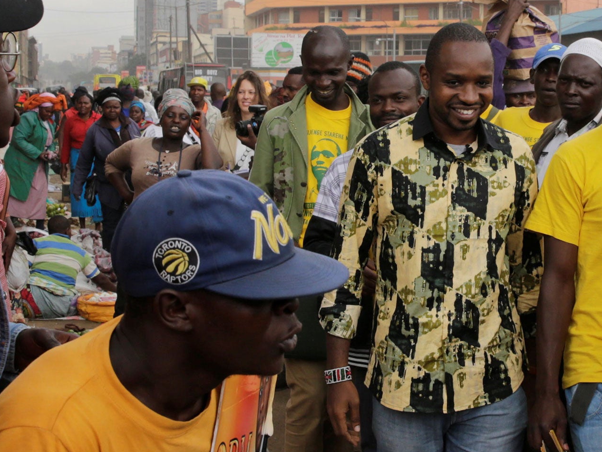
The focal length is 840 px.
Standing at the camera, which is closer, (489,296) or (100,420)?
(100,420)

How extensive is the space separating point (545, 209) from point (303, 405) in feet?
5.73

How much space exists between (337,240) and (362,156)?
32 cm

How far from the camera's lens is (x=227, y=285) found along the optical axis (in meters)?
1.75

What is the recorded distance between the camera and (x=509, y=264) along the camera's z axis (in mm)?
3094

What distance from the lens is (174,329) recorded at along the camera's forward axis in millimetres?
1810

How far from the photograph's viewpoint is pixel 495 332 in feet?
9.38

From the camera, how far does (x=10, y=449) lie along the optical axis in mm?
1584

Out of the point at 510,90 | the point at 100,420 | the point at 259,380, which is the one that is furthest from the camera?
the point at 510,90

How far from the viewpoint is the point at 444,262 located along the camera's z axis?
284 centimetres

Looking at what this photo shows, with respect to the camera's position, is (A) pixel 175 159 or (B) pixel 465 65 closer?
(B) pixel 465 65

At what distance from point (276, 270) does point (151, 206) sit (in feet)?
0.96

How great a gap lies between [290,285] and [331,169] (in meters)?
2.09

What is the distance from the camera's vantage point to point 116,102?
38.3ft

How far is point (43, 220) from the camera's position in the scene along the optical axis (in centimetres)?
1250

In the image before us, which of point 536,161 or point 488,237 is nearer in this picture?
point 488,237

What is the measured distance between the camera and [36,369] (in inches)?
69.5

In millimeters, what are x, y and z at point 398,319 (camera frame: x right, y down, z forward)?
(340, 327, 2888)

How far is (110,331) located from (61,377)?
199 millimetres

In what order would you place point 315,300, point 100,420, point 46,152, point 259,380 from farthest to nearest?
point 46,152 → point 315,300 → point 259,380 → point 100,420

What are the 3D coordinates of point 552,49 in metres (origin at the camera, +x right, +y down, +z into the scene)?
(1.52, -1.07, 4.97)

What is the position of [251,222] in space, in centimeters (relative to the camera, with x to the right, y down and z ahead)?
(-10, -1, 176)

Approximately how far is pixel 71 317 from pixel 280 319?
7473 millimetres
